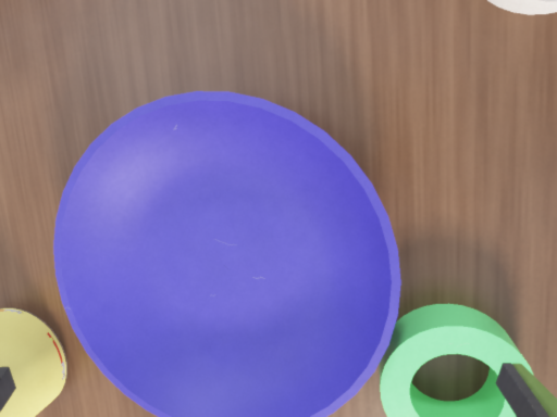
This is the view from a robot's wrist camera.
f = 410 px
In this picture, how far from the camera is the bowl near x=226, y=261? roughly 17.3 centimeters
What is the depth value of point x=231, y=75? roughly 16.2 centimeters
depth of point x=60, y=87 roughly 17.8 centimeters
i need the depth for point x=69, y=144 roughly 18.3 centimeters
